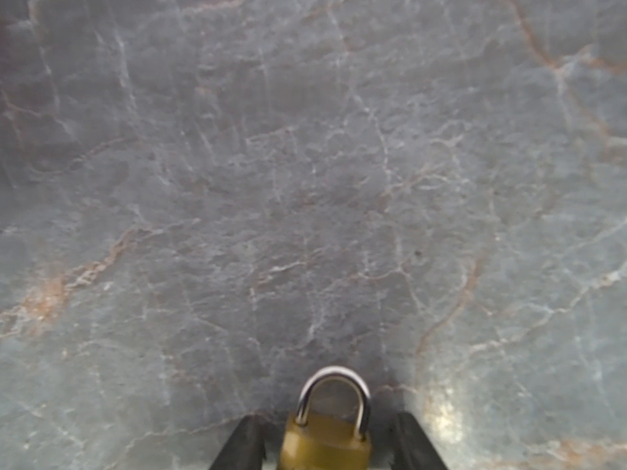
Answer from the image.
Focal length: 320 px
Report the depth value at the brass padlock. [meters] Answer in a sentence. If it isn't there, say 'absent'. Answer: The brass padlock sits 0.085m from the camera.
